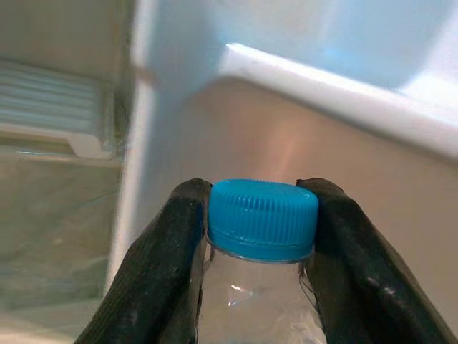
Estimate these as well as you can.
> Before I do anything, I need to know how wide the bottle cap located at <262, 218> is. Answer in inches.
1.1 inches
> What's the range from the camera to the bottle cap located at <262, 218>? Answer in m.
0.072 metres
